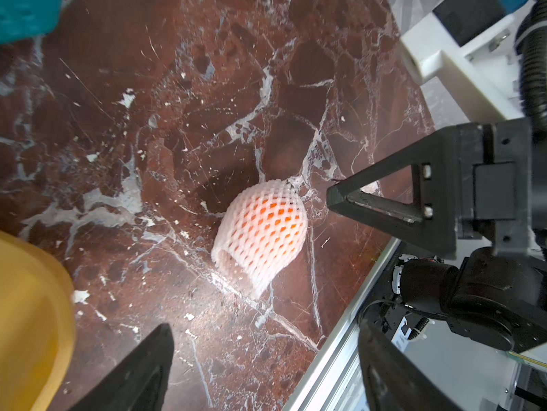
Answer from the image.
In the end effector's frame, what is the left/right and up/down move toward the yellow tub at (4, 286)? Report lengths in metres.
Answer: 0.164 metres to the left; 0.020 metres down
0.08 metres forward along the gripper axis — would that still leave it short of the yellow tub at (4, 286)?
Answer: No
